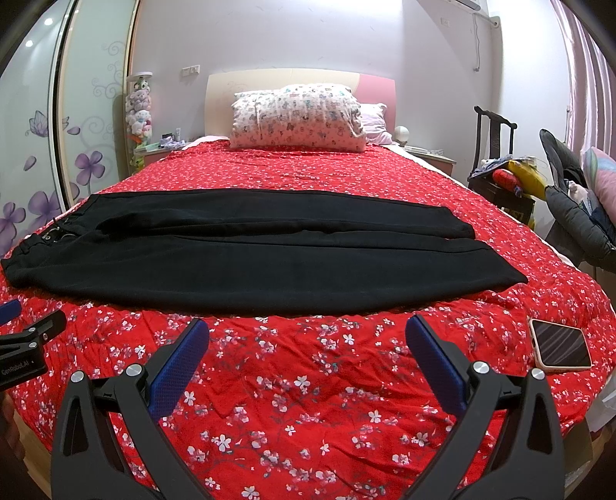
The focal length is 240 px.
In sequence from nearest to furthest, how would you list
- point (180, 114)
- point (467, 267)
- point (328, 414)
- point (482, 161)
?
point (328, 414) → point (467, 267) → point (482, 161) → point (180, 114)

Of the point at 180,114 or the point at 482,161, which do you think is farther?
the point at 180,114

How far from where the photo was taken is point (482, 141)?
1417 mm

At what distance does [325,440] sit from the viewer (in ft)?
0.367

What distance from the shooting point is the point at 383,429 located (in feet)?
0.382

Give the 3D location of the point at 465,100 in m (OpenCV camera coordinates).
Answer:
(1.470, -1.395, 1.520)

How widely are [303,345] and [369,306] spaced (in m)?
0.075

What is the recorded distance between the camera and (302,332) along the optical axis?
177 mm

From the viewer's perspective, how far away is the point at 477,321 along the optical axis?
0.179m

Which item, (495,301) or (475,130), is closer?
(495,301)

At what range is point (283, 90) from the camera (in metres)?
1.074

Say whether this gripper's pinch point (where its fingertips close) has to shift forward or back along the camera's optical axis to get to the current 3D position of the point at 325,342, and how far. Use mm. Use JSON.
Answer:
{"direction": "forward", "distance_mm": 41}

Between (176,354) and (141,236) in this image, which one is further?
(141,236)

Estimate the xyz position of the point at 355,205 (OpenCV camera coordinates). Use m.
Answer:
(0.091, -0.084, 0.447)

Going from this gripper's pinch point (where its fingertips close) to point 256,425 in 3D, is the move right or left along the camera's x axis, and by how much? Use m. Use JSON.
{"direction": "left", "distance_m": 0.033}

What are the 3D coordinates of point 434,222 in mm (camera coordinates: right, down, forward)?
(246, -52, 413)

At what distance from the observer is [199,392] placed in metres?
0.129

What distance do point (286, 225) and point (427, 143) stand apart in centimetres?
196.0

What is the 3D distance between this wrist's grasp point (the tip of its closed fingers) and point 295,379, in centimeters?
5.7

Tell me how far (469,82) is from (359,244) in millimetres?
2417

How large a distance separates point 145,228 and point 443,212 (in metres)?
0.586

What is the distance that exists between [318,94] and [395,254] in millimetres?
1070

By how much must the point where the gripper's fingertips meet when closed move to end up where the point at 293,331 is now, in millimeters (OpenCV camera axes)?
(-12, 27, 48)

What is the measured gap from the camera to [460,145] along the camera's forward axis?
1.709m

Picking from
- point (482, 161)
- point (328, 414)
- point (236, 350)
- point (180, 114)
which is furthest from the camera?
point (180, 114)

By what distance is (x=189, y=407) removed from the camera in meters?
0.118

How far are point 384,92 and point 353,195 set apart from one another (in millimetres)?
1578
